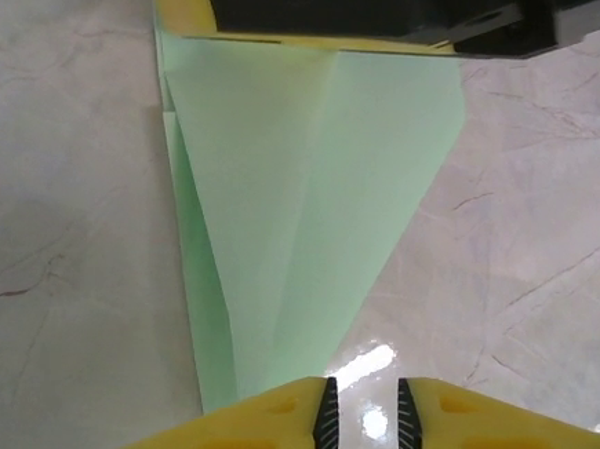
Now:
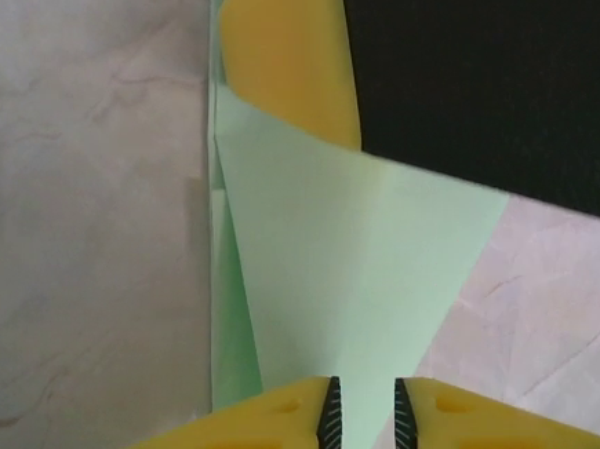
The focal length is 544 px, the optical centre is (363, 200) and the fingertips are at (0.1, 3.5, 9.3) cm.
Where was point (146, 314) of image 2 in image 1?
[121, 211]
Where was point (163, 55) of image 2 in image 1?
[114, 13]
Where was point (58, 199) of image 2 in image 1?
[41, 124]
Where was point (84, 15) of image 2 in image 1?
out of view
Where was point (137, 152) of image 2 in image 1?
[100, 87]
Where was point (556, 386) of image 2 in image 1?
[548, 298]
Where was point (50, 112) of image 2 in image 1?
[28, 61]
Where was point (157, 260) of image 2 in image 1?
[125, 169]
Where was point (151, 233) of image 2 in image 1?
[117, 147]
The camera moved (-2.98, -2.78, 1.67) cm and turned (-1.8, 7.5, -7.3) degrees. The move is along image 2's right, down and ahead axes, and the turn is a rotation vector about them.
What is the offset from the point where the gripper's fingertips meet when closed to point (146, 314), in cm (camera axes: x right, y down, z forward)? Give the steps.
Same point in image 1: (121, 211)
Lens distortion: small
Without the rotation = (121, 211) rotated by (1.8, -7.5, 7.3) degrees = (32, 156)
Disparity in y = 156 - 314 = -158 px
Pixels from centre = 156 - 200 = -44 px
Depth = (focal length × move down - pixels from centre × move ahead) / disparity = (544 × (-2.78) - (-44) × 1.67) / (-158) = (-1512.32 - (-73.48)) / (-158) = -1438.84 / (-158) = 9.1 cm
Right of the camera = (x - centre x) × depth / focal length = (146 - 363) × 9.1 / 544 = -3.6 cm
Down from the camera = (y - centre y) × depth / focal length = (314 - 200) × 9.1 / 544 = 1.9 cm
From the fingertips = (right, down, depth) - fingertips = (-3.6, 1.9, 9.1) - (0.1, 3.5, 9.3) = (-3.7, -1.6, -0.2) cm
Between the fingers? maybe
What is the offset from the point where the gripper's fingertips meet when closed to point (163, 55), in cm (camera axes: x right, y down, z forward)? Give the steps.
Same point in image 1: (114, 13)
Lens distortion: small
Without the rotation = (114, 13) rotated by (1.8, -7.5, 7.3) degrees = (48, -58)
Disparity in x = 48 - 163 = -115 px
Pixels from centre = 48 - 363 = -315 px
Depth = (focal length × move right - pixels from centre × move ahead) / disparity = (544 × (-2.98) - (-315) × 1.67) / (-115) = (-1621.12 - (-526.05)) / (-115) = -1095.07 / (-115) = 9.5 cm
Right of the camera = (x - centre x) × depth / focal length = (163 - 363) × 9.5 / 544 = -3.5 cm
Down from the camera = (y - centre y) × depth / focal length = (55 - 200) × 9.5 / 544 = -2.5 cm
From the fingertips = (right, down, depth) - fingertips = (-3.5, -2.5, 9.5) - (0.1, 3.5, 9.3) = (-3.6, -6.0, 0.2) cm
Between the fingers? no
